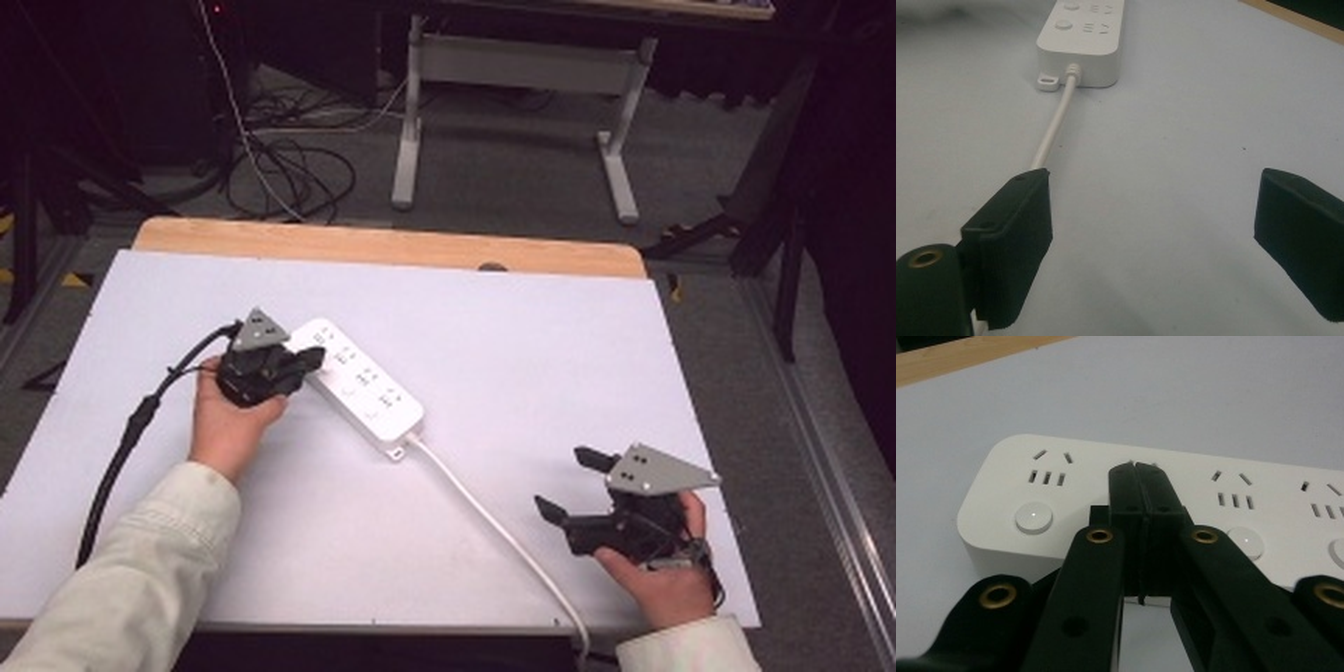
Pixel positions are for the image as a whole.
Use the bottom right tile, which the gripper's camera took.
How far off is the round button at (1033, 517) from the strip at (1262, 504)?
10.0 cm
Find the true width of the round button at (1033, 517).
About 1.4 cm.
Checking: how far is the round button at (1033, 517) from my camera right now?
Close to 12.1 cm.
